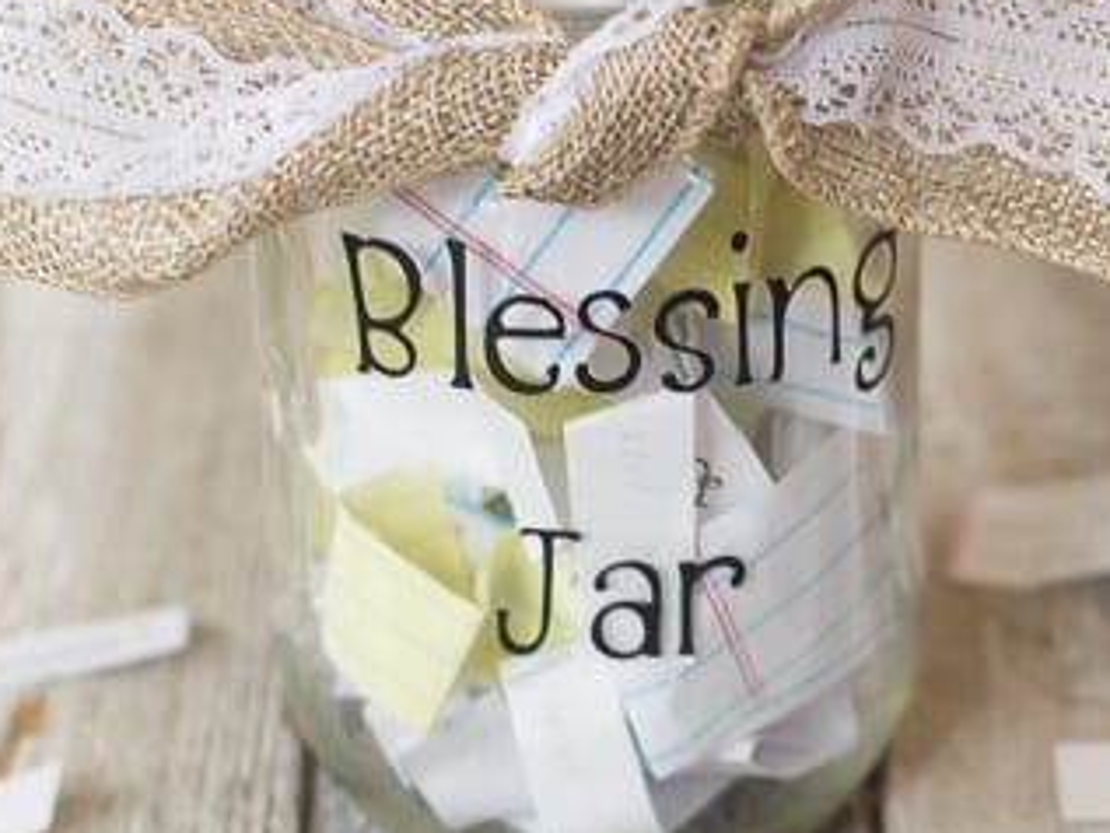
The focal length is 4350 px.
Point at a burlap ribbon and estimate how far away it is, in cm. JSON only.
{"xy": [628, 85], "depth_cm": 61.1}
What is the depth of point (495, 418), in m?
0.653
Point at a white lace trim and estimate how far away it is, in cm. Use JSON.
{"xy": [859, 64], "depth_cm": 62.6}
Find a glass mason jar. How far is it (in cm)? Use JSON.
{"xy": [593, 372], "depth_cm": 64.6}
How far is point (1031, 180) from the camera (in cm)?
63.5
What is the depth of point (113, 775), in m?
0.726
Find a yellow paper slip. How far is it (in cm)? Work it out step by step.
Location: (393, 621)
Endpoints: (348, 505), (432, 722)
Apparent span = √((432 - 348)² + (722 - 505)²) = 233 px
Physical span ≈ 3.6 cm
Distance from the camera = focal length × physical span / apparent span = 4350 × 3.6 / 233 = 67.2 cm
